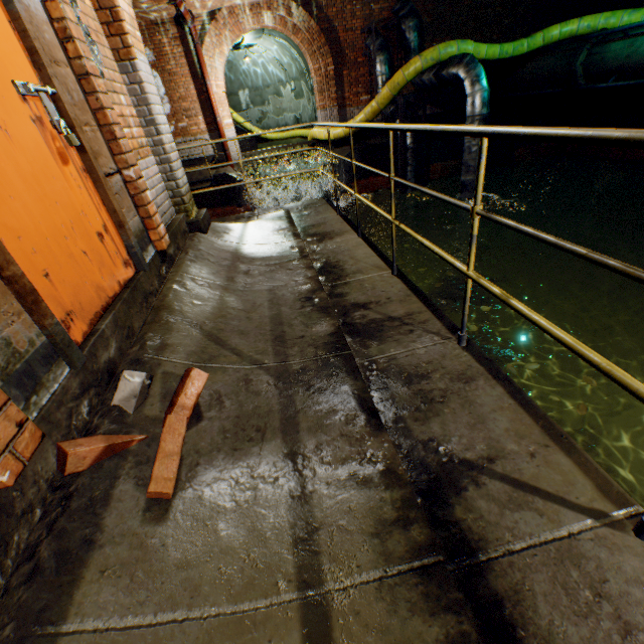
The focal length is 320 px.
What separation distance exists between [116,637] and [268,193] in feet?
36.5

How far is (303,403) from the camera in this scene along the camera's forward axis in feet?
6.07

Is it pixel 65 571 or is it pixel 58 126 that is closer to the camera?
pixel 65 571

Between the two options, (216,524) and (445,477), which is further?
(445,477)

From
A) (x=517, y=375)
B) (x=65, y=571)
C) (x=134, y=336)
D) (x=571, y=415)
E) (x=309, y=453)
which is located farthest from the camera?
(x=517, y=375)

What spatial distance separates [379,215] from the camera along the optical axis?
39.1 feet

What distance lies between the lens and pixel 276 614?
1055 millimetres

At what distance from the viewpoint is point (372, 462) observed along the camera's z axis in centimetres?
150

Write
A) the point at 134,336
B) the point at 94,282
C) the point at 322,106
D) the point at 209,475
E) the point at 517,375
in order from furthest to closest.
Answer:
the point at 322,106
the point at 517,375
the point at 134,336
the point at 94,282
the point at 209,475

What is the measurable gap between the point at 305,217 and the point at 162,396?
4444mm

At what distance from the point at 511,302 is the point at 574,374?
914 cm

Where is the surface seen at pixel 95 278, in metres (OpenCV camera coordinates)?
(-1.32, -0.25, 1.87)

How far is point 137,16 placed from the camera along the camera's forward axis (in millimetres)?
9422

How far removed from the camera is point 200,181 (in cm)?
1094

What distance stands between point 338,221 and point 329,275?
6.20ft

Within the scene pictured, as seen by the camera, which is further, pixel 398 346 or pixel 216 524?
pixel 398 346

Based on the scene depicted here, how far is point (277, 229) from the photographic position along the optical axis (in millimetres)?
4770

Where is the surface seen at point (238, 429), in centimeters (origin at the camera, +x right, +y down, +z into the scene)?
(-43, 56, 168)

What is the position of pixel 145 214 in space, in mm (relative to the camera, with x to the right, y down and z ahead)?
(-1473, -894, 2686)

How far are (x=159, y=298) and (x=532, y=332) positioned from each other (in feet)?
36.4

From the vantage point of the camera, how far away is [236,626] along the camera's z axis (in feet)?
3.36

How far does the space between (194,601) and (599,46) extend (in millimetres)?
12923

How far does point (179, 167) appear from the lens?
3.91 meters
